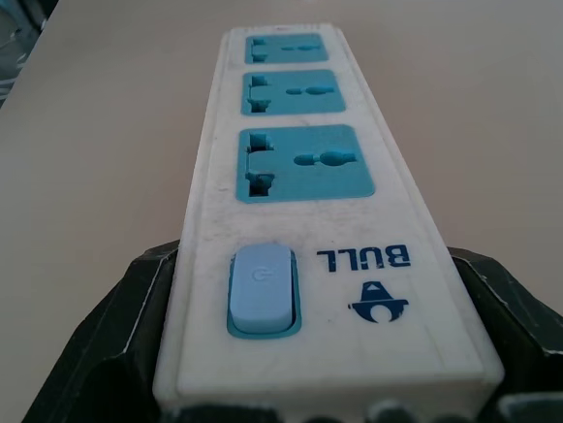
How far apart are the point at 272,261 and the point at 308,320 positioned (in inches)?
0.49

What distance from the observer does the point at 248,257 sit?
0.235ft

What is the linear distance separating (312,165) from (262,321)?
0.172 ft

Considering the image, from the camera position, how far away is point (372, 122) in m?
0.11

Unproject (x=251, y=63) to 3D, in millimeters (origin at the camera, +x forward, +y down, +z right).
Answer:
(146, -56, -11)

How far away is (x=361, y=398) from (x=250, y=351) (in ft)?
0.06

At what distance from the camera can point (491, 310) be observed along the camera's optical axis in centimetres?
6.8

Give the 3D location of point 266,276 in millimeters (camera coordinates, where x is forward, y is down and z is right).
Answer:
(69, 12, -3)

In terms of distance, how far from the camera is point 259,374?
6.1 centimetres

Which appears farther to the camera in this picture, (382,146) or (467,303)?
(382,146)

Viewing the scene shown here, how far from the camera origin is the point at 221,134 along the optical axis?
0.11 meters

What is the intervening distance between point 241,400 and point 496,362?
42mm

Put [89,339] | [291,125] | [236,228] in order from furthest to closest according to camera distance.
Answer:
[291,125]
[236,228]
[89,339]

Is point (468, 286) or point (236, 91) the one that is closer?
point (468, 286)

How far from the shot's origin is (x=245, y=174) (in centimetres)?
9.7

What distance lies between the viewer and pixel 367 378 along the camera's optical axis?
0.200 feet

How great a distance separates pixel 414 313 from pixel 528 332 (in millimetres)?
17

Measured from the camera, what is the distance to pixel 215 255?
0.08 metres

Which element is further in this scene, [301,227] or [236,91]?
[236,91]

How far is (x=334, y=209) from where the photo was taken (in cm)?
8.6

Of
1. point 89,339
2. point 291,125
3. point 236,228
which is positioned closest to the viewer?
point 89,339

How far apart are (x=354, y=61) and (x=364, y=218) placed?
0.09 meters

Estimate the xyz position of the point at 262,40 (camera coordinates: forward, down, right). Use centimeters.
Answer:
(16.3, -7.3, -0.8)
